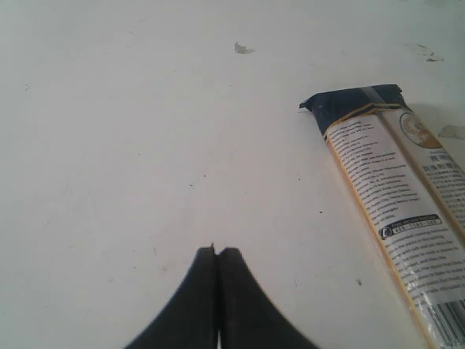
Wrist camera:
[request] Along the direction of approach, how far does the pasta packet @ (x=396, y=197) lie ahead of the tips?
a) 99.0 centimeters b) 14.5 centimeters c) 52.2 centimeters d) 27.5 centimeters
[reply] b
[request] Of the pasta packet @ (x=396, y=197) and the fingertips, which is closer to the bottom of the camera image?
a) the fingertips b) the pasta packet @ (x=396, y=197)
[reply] a
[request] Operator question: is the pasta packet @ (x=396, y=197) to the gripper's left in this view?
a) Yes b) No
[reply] b
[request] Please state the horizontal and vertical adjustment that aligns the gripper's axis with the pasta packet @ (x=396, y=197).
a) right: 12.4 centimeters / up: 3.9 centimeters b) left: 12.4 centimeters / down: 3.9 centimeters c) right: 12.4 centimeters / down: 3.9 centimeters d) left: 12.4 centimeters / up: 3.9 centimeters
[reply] c
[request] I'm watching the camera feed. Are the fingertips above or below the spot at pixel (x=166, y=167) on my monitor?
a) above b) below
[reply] b
